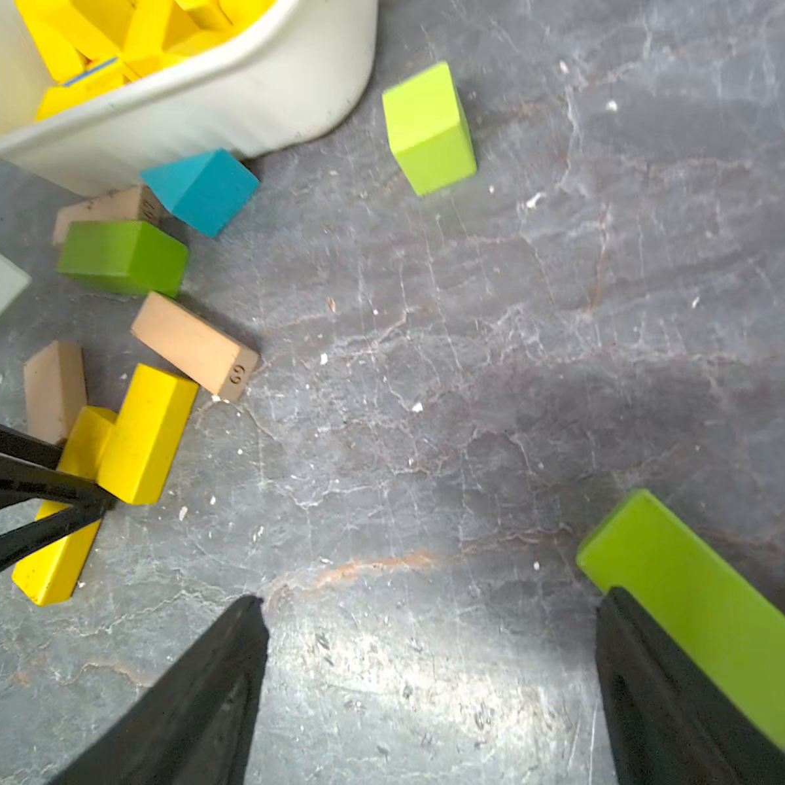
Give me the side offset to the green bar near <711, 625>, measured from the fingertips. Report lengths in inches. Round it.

Maybe 3 inches right.

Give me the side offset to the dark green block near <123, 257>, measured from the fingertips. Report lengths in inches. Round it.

Maybe 6 inches left.

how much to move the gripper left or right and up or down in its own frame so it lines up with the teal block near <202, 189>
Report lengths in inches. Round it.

The gripper should go 5 inches left and 3 inches up.

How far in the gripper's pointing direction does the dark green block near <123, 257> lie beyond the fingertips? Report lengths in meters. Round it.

0.16 meters ahead.

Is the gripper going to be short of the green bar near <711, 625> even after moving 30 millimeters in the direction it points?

no

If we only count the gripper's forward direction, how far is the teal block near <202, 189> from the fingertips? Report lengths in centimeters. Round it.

The teal block near <202, 189>: 18 centimeters.

